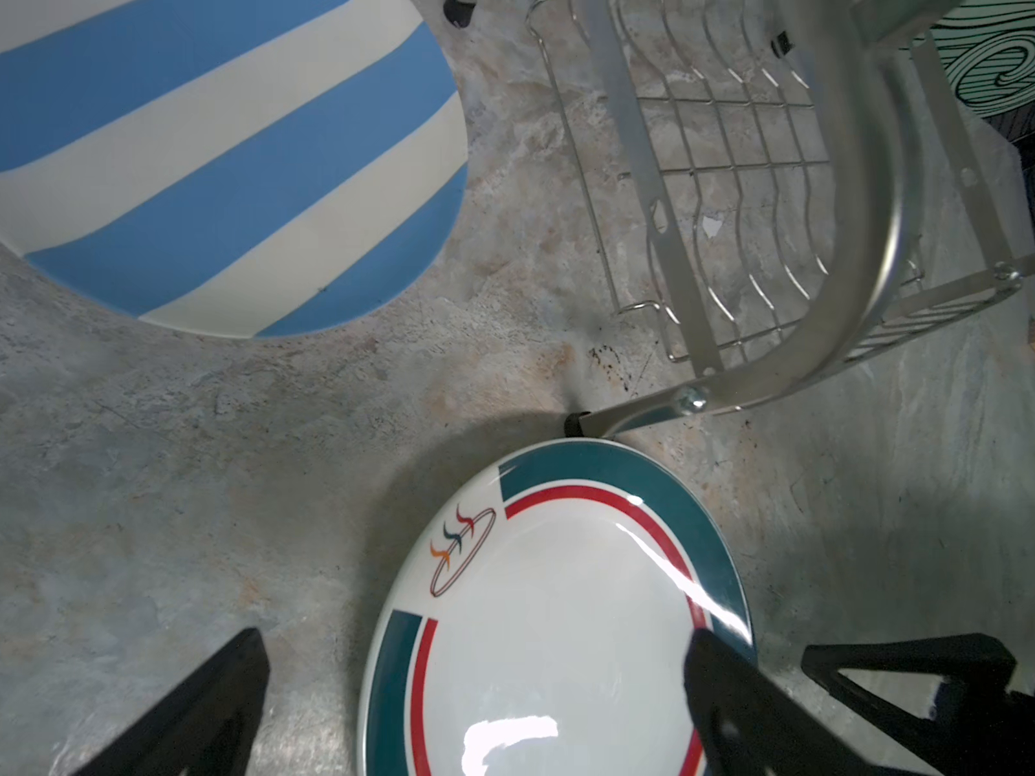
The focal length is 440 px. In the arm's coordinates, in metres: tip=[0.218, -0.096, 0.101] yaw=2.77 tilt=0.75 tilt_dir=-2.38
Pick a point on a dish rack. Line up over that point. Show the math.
Dish rack: pixel (736, 149)
Spot straight below the gripper: (385, 574)
Gap right in the picture ≈ 0.252 m
Gap up in the picture ≈ 0.266 m
Picture right, in the arm's axes = (cos(yaw), sin(yaw)) = (cos(2.77), sin(2.77)) = (-0.932, 0.363)
Picture up, in the arm's axes = (-sin(yaw), cos(yaw)) = (-0.363, -0.932)
Move = gap right × picture right + gap up × picture up = 0.252 × (-0.932, 0.363) + 0.266 × (-0.363, -0.932) = (-0.331, -0.156) m
Target = tip + move = (0.218, -0.096) + (-0.331, -0.156) = (-0.113, -0.252) m
Length of the move = √((-0.331)² + (-0.156)²) = 0.366 m
Lined up before moving (within 0.02 m)? 0.366 ≥ 0.02, so no
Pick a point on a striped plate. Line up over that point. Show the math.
Striped plate: pixel (563, 575)
Spot straight below the gripper: (385, 574)
Gap right in the picture ≈ 0.085 m
Gap up in the picture ≈ -0.006 m
Picture right, in the arm's axes = (cos(yaw), sin(yaw)) = (cos(2.77), sin(2.77)) = (-0.932, 0.363)
Picture up, in the arm's axes = (-sin(yaw), cos(yaw)) = (-0.363, -0.932)
Move = gap right × picture right + gap up × picture up = 0.085 × (-0.932, 0.363) + (-0.006) × (-0.363, -0.932) = (-0.077, 0.036) m
Target = tip + move = (0.218, -0.096) + (-0.077, 0.036) = (0.141, -0.060) m
Length of the move = √((-0.077)² + 0.036²) = 0.085 m
Lined up before moving (within 0.02 m)? 0.085 ≥ 0.02, so no
